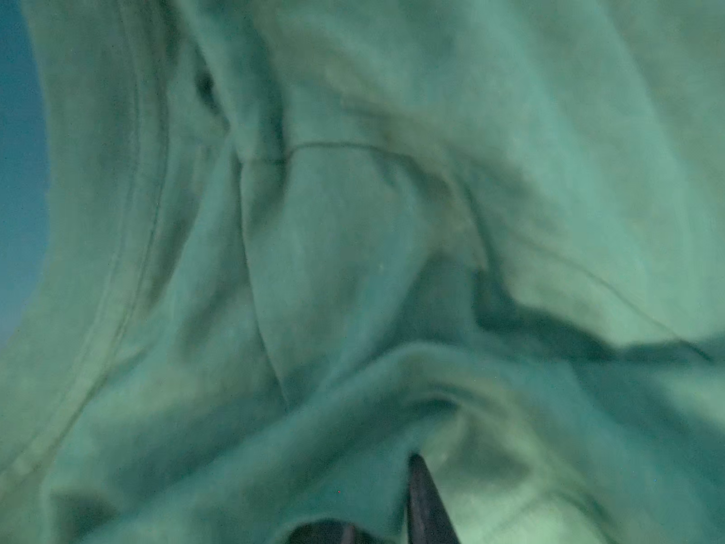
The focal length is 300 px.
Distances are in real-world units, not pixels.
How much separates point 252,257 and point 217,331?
2.5 cm

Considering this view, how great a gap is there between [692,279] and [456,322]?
0.248 feet

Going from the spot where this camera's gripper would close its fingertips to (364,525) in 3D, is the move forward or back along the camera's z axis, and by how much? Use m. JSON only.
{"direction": "back", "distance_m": 0.017}

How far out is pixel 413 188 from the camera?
0.312 feet

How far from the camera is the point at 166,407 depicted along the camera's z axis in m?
0.10

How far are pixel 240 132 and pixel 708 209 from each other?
146 mm

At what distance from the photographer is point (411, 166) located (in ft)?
0.31

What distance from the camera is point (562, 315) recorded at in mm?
92

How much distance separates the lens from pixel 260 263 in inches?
3.96

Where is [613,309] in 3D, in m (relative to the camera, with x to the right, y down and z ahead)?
(0.079, 0.011, 0.090)

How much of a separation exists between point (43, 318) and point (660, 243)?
19.9 cm

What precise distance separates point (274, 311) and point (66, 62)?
0.09m

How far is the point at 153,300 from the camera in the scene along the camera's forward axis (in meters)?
0.10

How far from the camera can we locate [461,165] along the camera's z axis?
0.09 m

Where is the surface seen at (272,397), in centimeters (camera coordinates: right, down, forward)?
(-3.0, 4.0, 10.4)

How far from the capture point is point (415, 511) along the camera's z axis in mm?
68

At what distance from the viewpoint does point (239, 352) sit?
10.3 centimetres

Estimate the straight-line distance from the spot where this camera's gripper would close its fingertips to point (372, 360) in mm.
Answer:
29

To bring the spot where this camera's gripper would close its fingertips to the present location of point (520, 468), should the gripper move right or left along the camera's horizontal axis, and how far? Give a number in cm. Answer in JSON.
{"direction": "right", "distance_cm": 4.7}

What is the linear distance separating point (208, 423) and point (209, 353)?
0.074 feet

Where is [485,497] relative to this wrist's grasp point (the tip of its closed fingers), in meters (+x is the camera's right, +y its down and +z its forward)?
(0.035, 0.013, 0.002)

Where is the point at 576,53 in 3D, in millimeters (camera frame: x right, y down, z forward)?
(63, -59, 88)
